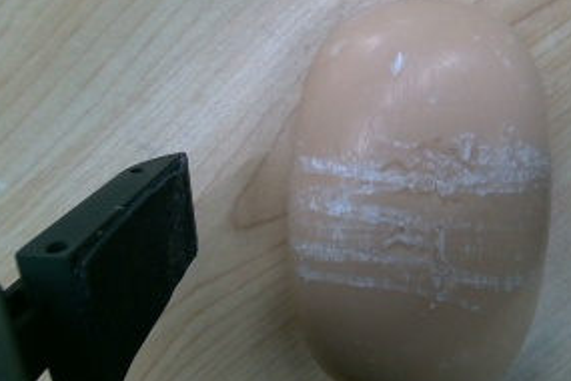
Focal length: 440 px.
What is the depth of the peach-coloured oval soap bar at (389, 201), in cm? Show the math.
Real size ≈ 5.6 cm
Edges: (288, 203), (549, 198)
Apparent size = √((549 - 288)² + (203 - 198)²) = 261 px
Distance = focal length × real size / apparent size = 440 × 5.6 / 261 = 9.4 cm
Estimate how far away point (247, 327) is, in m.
0.119
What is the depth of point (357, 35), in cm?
9.2
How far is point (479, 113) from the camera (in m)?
0.088
